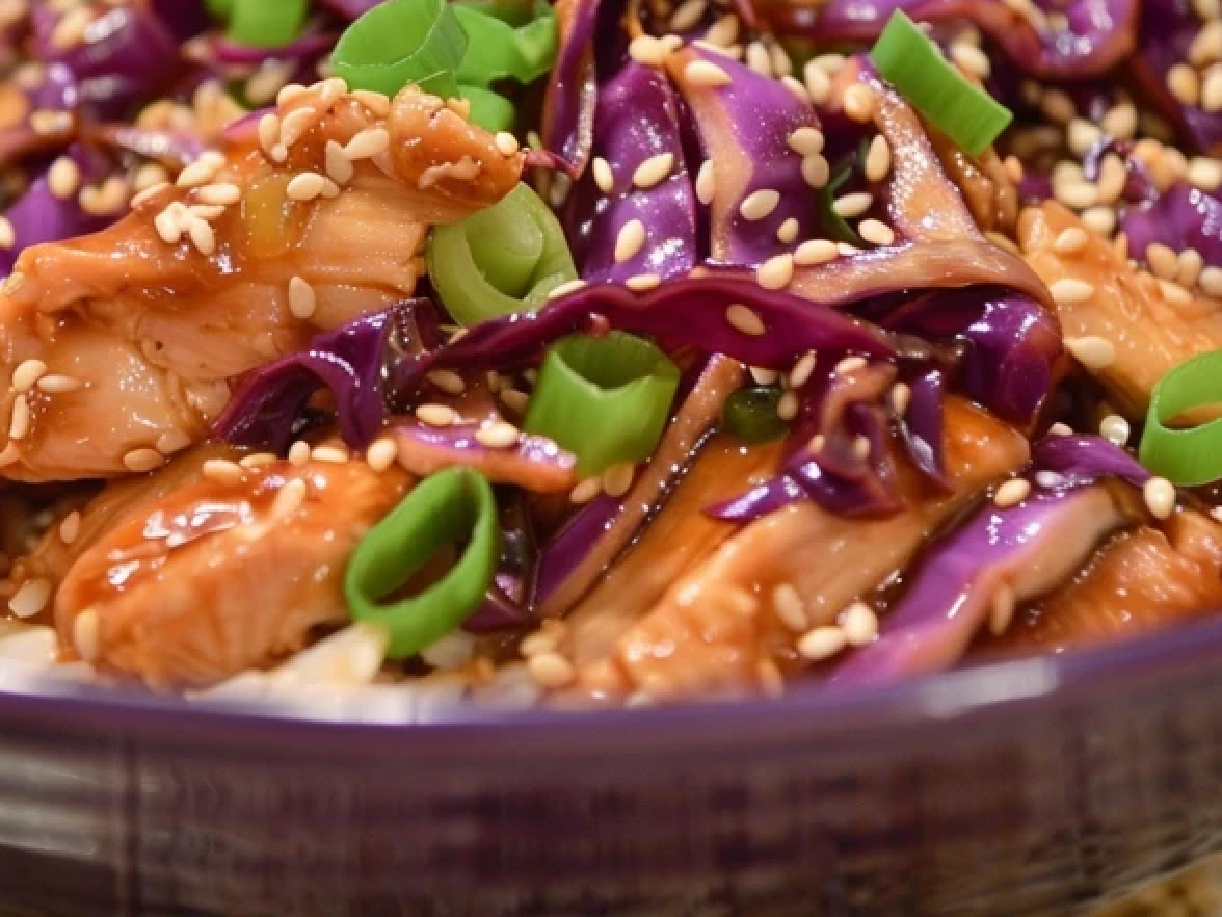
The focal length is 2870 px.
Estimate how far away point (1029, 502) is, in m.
0.24
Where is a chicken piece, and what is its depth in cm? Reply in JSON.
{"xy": [196, 287], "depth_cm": 24.4}
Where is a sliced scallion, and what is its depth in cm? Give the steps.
Position in the image: (416, 552)
Edge pixels: (383, 629), (481, 477)
Span in the image = sqrt((481 - 383)^2 + (629 - 477)^2) = 181 px
Actual span ≈ 1.5 cm
Depth = focal length * actual span / span in the image = 2870 * 1.5 / 181 = 23.8 cm
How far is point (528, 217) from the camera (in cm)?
25.2
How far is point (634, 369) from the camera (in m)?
0.24
